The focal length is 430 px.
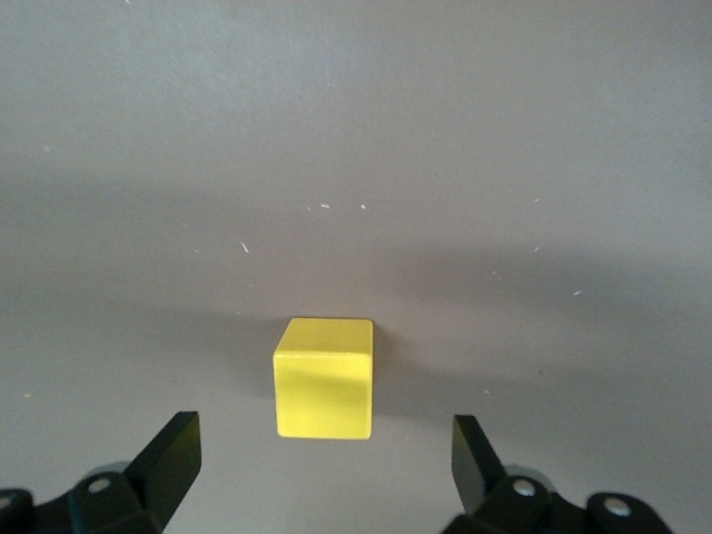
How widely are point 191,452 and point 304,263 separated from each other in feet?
0.428

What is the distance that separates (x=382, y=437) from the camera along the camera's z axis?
0.281 m

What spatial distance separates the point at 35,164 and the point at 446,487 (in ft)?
1.073

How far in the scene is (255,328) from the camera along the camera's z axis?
0.878ft

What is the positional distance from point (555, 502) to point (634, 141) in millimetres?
195

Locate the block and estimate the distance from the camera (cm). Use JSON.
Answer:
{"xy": [323, 379], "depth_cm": 22.2}

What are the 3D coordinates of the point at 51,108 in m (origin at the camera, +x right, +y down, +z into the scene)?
(-0.174, -0.091, 0.242)

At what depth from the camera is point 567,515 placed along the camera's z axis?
101 millimetres

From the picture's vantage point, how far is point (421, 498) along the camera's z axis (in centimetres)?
29.0

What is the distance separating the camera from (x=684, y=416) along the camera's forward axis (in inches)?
10.17

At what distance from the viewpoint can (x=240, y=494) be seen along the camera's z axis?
11.91 inches

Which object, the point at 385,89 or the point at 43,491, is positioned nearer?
the point at 385,89

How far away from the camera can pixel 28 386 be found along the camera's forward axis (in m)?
0.294

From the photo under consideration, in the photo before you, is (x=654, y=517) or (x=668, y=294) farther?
(x=668, y=294)

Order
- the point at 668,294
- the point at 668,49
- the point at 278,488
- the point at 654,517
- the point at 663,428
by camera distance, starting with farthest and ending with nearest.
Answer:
the point at 278,488
the point at 663,428
the point at 668,294
the point at 668,49
the point at 654,517

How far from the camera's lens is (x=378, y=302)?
0.840 ft

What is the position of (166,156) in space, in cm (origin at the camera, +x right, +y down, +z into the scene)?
(-10.9, -6.4, 24.4)

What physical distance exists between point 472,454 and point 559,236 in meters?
0.157
